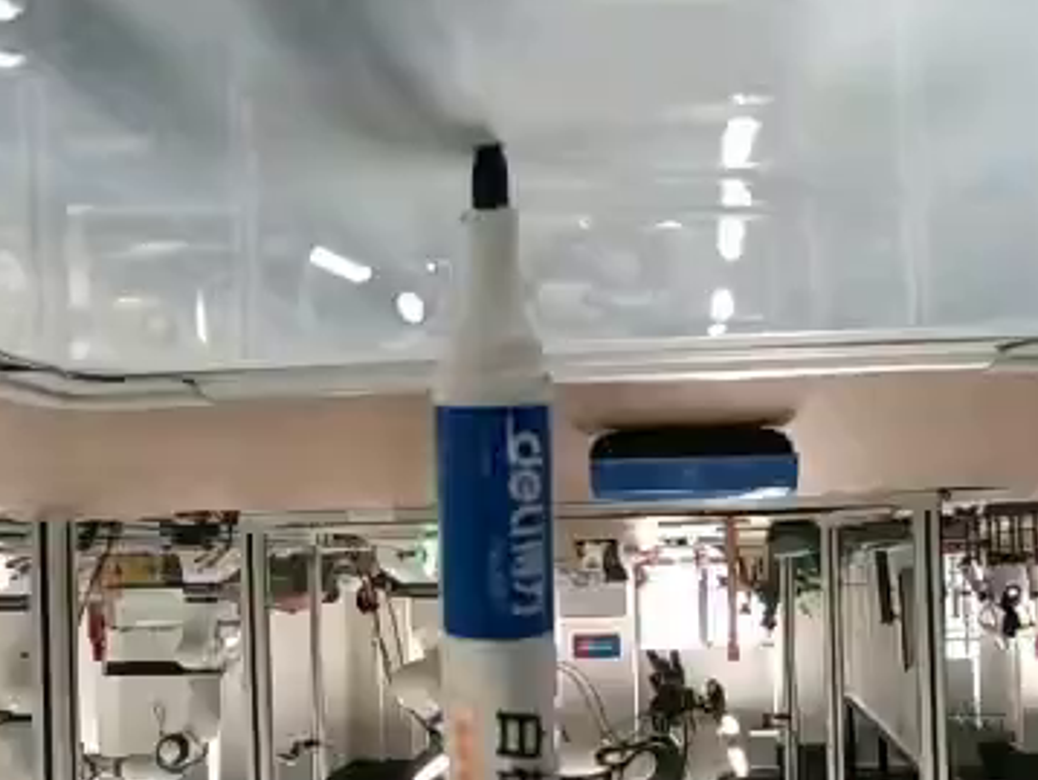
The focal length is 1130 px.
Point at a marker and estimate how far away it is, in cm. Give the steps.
Pixel: (491, 697)
Endpoints: (442, 670), (555, 668)
Span in pixels = sqrt((555 - 442)^2 + (670 - 668)^2) = 113 px
True span: about 1.3 cm
Depth = focal length * true span / span in pixels = 1130 * 1.3 / 113 = 13.0 cm
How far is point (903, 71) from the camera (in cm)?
12.2
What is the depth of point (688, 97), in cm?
12.7
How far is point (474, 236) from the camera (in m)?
0.128
